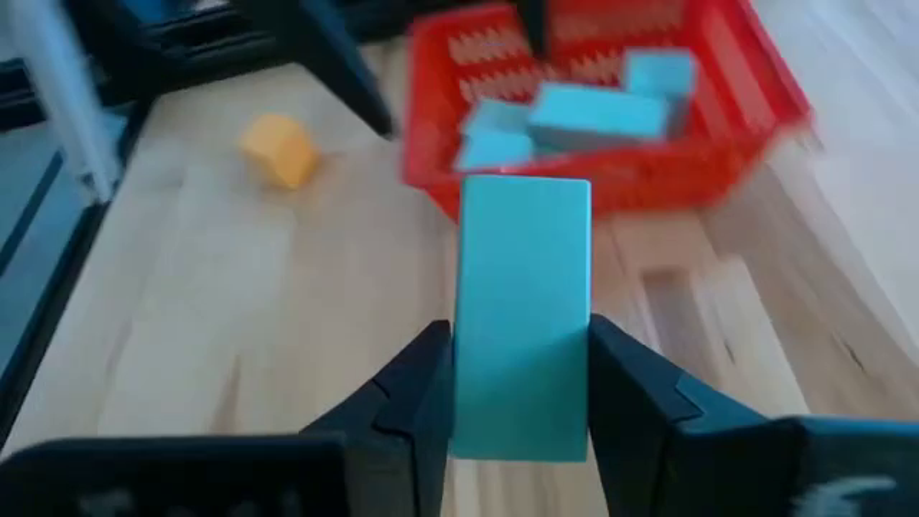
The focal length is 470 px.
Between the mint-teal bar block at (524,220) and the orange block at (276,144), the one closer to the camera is the mint-teal bar block.
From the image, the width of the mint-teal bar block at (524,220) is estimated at 3 cm.
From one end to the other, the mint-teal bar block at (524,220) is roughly 6 cm.
